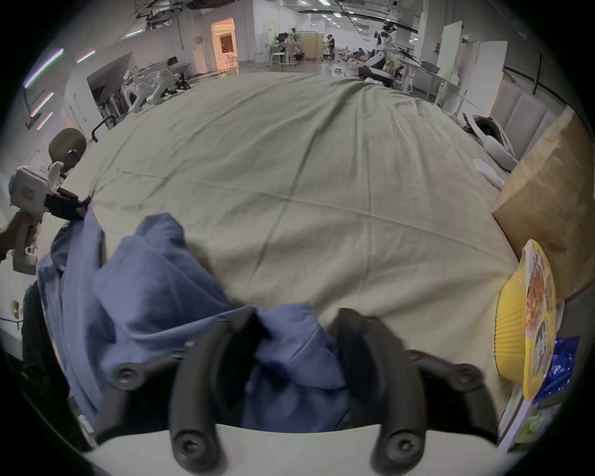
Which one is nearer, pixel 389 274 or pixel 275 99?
pixel 389 274

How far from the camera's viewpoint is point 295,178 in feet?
0.558

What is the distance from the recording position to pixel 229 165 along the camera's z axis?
0.597 ft

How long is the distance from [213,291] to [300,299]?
6.0cm

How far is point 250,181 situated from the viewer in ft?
0.549

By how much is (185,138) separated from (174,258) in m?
0.247

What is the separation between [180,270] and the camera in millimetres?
95

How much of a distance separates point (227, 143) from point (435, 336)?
311 millimetres

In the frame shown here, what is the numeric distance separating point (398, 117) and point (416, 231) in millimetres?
305

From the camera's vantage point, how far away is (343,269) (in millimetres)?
125

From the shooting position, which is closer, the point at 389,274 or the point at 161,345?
the point at 161,345

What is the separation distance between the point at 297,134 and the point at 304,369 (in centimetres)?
25.3

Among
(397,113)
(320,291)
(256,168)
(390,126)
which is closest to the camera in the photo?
(320,291)

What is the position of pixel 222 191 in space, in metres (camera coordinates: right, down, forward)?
(-0.075, -0.046, 0.161)

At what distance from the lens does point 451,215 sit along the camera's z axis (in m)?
0.152

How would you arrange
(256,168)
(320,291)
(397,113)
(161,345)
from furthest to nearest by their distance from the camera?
(397,113) → (256,168) → (320,291) → (161,345)

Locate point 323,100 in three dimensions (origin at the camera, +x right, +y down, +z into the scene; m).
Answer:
(0.056, -0.291, 0.298)

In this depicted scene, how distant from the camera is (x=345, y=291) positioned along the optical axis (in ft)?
0.383

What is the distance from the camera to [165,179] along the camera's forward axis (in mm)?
176

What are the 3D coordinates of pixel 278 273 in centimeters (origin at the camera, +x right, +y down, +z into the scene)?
(-1.3, 2.5, 12.3)

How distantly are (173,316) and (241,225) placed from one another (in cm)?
8.8

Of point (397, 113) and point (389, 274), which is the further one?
point (397, 113)

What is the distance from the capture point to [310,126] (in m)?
0.229
